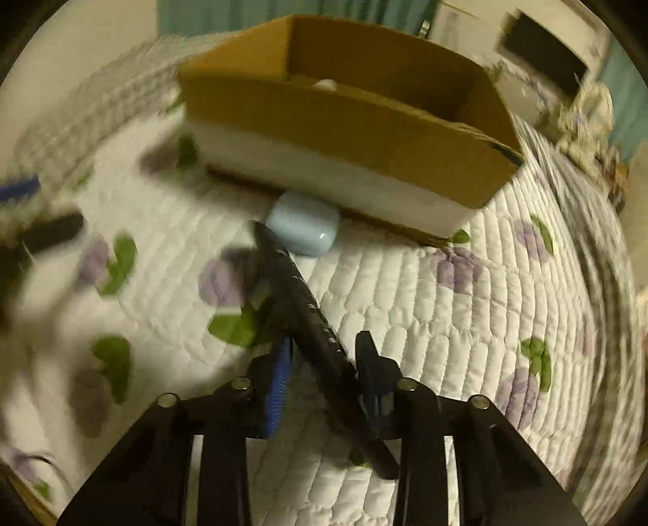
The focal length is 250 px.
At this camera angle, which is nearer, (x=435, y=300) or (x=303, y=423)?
(x=303, y=423)

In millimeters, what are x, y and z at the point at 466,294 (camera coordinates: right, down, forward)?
(102, 17, 158)

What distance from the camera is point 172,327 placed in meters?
0.130

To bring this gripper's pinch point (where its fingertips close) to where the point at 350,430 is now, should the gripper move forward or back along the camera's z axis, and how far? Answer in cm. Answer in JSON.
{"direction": "back", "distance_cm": 3.2}

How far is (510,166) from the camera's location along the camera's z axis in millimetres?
100

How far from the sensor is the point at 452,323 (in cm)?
14.9

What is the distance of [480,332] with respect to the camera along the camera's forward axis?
0.143 meters

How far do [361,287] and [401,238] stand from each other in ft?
0.182

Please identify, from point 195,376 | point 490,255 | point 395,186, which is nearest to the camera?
point 195,376

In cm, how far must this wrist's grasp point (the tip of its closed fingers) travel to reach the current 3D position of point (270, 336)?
3.4

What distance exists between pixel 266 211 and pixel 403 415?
0.521ft

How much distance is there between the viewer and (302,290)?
0.134 m

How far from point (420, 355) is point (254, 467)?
11.8 cm

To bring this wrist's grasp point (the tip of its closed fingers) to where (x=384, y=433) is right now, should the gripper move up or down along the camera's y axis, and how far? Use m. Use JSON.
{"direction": "down", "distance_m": 0.019}

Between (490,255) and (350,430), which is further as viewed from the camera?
(490,255)

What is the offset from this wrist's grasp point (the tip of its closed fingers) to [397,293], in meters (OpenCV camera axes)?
(0.049, -0.022, 0.034)

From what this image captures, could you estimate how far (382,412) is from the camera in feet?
0.241

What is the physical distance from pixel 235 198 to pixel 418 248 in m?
0.146

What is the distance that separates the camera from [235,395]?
0.072m

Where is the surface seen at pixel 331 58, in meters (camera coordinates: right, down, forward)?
(0.010, -0.249, 0.212)

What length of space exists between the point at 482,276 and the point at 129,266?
10.23 inches

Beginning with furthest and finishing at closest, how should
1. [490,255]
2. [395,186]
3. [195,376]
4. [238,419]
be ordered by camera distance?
[490,255], [395,186], [195,376], [238,419]

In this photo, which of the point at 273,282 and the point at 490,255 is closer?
the point at 273,282

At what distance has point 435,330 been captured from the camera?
148mm

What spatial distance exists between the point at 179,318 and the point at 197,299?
0.017 m

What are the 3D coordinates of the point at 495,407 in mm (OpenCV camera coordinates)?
(59, 47, 61)

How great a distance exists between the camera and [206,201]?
172 mm
